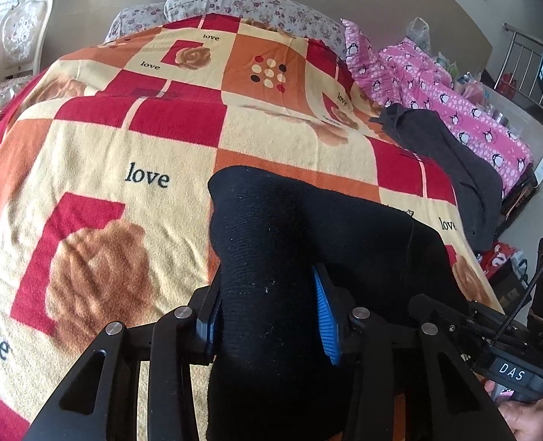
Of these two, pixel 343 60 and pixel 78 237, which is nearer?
pixel 78 237

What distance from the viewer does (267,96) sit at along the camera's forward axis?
1.800 ft

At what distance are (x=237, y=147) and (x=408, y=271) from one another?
0.773ft

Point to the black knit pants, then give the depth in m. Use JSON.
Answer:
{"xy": [273, 253], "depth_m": 0.101}

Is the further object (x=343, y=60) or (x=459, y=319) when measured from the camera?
(x=343, y=60)

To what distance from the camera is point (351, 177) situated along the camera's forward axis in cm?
33.6

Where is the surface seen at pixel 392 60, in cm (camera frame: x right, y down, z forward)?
(68.8, -89.6, 98.3)

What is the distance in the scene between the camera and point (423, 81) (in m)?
0.86

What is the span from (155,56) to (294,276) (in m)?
0.69

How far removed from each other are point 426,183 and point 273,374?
46.3 cm

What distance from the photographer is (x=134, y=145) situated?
242 mm

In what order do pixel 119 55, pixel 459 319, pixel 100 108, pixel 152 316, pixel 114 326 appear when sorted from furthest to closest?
pixel 119 55 → pixel 100 108 → pixel 152 316 → pixel 459 319 → pixel 114 326

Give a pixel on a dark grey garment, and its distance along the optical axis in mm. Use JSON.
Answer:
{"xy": [446, 153], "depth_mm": 603}

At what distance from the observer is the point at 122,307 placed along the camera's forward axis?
145 mm

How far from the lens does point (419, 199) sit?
38.0 centimetres

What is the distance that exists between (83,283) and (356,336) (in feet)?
0.63

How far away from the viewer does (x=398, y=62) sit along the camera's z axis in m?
0.96

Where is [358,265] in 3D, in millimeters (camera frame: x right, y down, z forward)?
(57, 29, 145)

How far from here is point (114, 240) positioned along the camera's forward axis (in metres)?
0.18
